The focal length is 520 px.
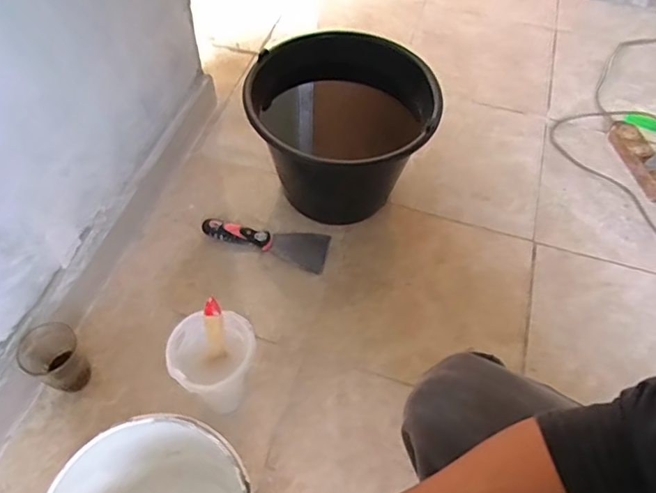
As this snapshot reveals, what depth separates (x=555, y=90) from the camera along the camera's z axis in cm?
101.8

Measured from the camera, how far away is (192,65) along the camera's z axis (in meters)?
0.886

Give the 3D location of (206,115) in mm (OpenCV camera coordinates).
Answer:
(-218, -234, 940)

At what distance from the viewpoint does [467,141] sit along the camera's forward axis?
0.948 meters

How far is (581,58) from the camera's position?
3.439 feet

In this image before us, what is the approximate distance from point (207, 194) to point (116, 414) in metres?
0.414

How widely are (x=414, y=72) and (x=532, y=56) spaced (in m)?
0.439

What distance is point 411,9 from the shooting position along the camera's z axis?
3.737 ft

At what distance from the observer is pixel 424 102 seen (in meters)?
0.759

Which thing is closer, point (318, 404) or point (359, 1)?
point (318, 404)

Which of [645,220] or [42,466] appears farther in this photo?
[645,220]

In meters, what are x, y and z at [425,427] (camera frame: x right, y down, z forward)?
(0.079, 0.147, 0.425)

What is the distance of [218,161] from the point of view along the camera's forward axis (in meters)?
0.955

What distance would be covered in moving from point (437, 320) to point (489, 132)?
1.327ft

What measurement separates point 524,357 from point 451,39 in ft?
2.185

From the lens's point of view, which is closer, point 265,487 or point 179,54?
point 265,487

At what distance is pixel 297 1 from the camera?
164.6 cm

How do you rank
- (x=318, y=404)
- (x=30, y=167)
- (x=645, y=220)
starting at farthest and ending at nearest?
(x=645, y=220)
(x=318, y=404)
(x=30, y=167)

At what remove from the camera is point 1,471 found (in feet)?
2.010

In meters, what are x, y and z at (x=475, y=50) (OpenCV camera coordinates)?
(0.298, -0.394, 1.058)

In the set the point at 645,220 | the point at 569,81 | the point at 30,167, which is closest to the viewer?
the point at 30,167

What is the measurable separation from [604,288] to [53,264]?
2.550ft

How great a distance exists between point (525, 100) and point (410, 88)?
353 millimetres
